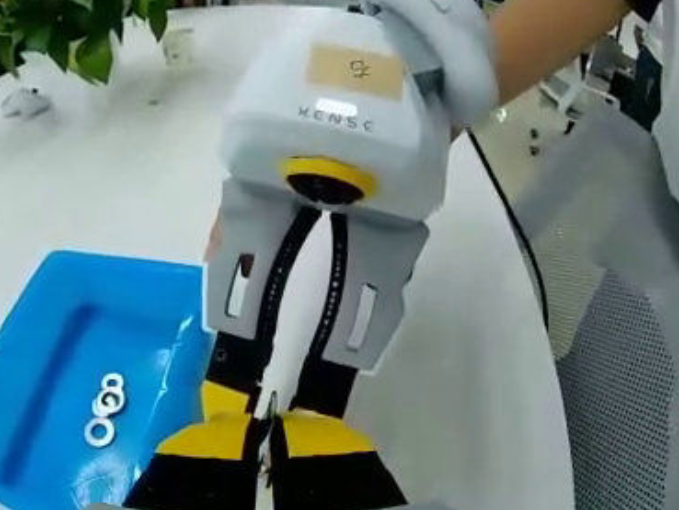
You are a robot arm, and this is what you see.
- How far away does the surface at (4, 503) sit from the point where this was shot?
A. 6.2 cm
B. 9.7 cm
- B
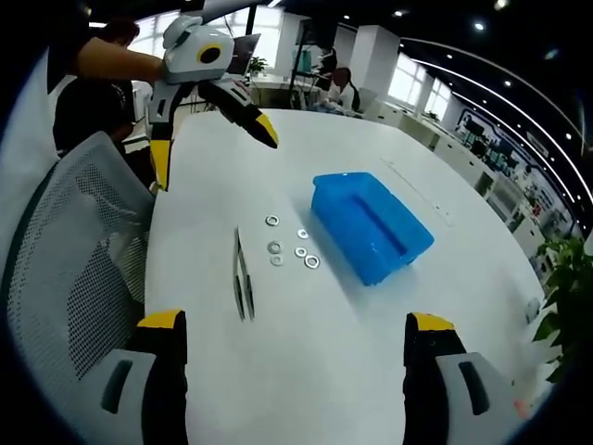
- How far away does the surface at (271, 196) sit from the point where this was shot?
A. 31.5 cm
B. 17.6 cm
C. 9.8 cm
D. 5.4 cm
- A
